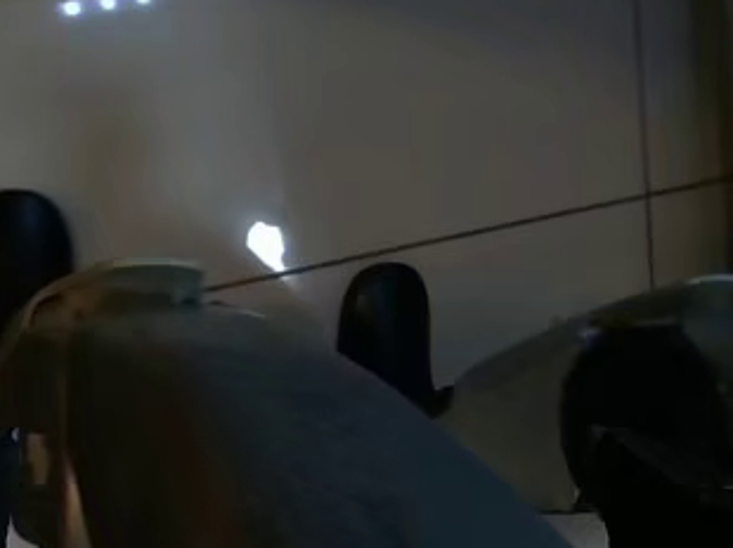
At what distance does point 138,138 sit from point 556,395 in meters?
0.325

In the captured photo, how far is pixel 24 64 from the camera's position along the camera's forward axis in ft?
1.897

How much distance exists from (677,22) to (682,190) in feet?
0.429

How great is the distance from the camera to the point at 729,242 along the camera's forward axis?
0.842 metres

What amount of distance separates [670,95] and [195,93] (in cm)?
39.5

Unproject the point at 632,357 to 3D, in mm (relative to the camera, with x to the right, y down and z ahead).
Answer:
(108, 35, 405)

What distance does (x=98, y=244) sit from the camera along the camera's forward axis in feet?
2.012

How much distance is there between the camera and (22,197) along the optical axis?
584mm

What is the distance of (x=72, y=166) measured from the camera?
600 millimetres

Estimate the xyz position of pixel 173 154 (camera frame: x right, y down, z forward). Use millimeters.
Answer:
(-126, -78, 624)

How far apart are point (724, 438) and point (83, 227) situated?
1.341 ft

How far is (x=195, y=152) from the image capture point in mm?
628

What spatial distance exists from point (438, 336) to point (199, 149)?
0.234 meters

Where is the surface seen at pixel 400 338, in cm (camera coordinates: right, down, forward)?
(2.4, 4.8, 71.3)

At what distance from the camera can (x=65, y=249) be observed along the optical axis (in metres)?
0.604

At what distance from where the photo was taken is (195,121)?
2.049 ft

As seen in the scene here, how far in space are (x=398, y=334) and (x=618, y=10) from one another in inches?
11.85

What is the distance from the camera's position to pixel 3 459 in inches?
4.00
